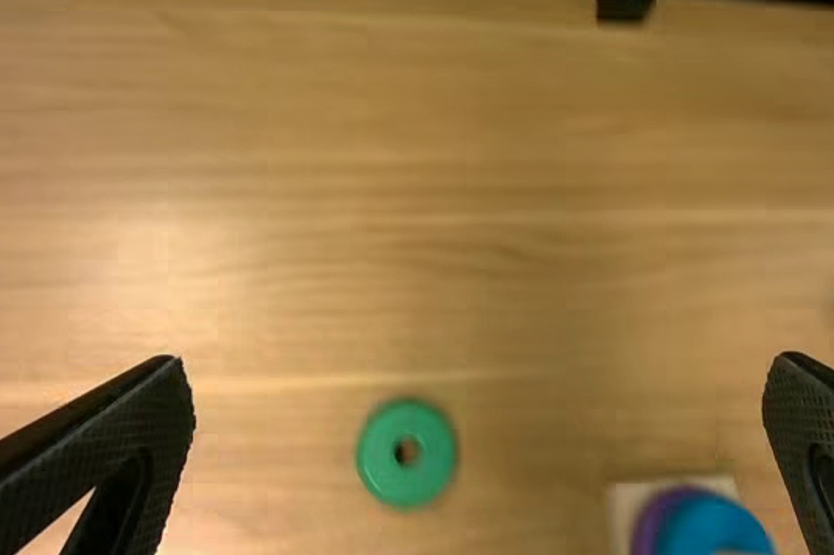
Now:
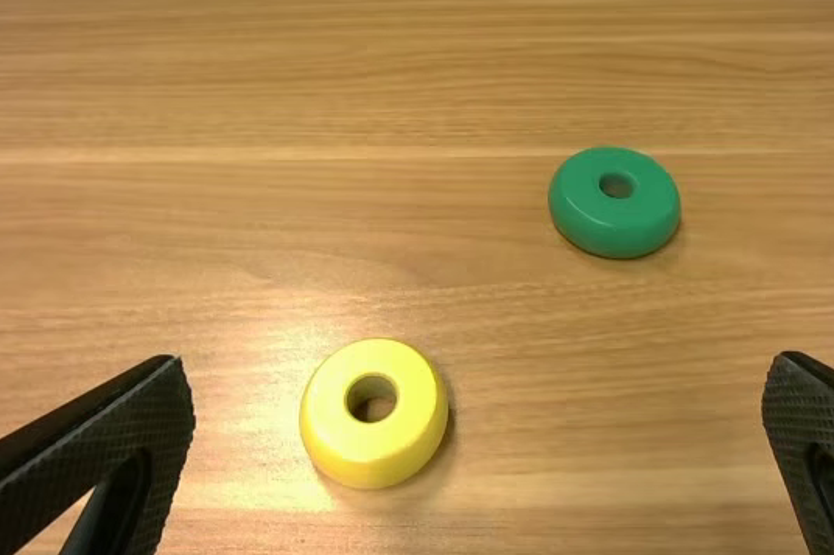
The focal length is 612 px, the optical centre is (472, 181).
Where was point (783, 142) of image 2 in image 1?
[554, 362]
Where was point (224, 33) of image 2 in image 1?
[57, 203]
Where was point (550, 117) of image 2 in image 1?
[370, 334]
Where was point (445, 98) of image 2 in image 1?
[280, 310]
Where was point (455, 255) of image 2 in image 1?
[277, 505]
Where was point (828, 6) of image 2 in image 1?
[637, 172]
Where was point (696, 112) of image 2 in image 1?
[494, 325]
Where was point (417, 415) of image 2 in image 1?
out of view
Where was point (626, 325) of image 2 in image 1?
out of view
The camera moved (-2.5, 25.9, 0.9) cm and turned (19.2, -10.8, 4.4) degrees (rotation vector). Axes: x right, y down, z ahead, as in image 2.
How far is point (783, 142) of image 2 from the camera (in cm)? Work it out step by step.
Same point in image 1: (554, 362)
Lens distortion: small
With the camera's turn undone = (554, 362) rotated by (-19.2, 10.8, -4.4) degrees = (731, 625)
Disparity in y = 625 - 142 = 483 px
Pixels from centre = 625 - 181 = 444 px
Depth = (focal length · move down - pixels from centre · move ahead) / disparity = (612 · 25.9 - 444 · 0.9) / 483 = (15850.8 - 399.6) / 483 = 15451.2 / 483 = 32.0 cm
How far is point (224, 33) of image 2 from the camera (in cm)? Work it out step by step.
Same point in image 1: (57, 203)
Lens distortion: small
With the camera's turn undone = (57, 203) rotated by (-19.2, 10.8, -4.4) degrees = (195, 433)
Disparity in y = 433 - 33 = 400 px
Pixels from centre = 433 - 181 = 252 px
Depth = (focal length · move down - pixels from centre · move ahead) / disparity = (612 · 25.9 - 252 · 0.9) / 400 = (15850.8 - 226.8) / 400 = 15624 / 400 = 39.1 cm
